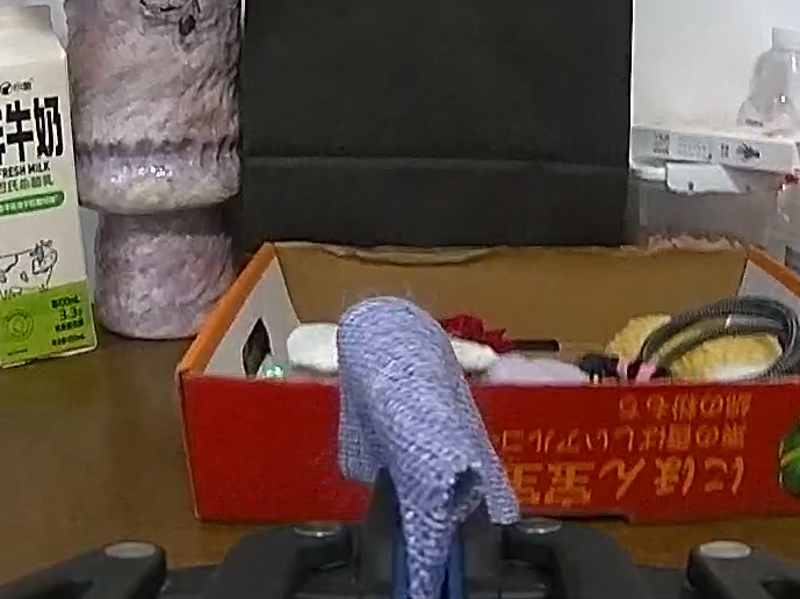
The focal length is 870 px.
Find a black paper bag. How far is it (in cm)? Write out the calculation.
Location: (434, 80)
Opposite edges: (243, 49), (630, 55)
Apparent span = √((630 − 243)² + (55 − 49)²) = 387 px
Physical span ≈ 24.9 cm
Distance = focal length × physical span / apparent span = 870 × 24.9 / 387 = 56.0 cm
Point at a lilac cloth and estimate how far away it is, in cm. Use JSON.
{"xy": [409, 411], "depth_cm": 12.8}
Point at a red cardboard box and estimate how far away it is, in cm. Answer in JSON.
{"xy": [661, 453], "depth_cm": 35.2}
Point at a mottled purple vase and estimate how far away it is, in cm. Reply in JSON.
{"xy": [151, 55], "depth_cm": 52.1}
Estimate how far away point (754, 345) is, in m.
0.420
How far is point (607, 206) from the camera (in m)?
0.563
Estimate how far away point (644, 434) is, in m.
0.349
